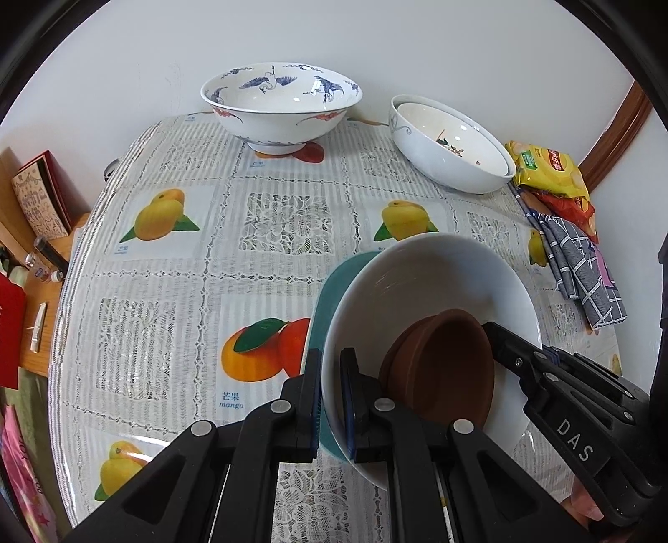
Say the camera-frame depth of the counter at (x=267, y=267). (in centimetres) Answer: 20.0
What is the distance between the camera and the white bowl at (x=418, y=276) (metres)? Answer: 0.127
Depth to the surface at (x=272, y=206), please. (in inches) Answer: 9.0
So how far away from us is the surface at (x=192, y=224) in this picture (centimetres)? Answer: 20.5
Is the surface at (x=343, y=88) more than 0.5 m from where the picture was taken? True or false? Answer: False.
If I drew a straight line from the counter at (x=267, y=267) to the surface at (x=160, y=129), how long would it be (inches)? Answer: 12.1
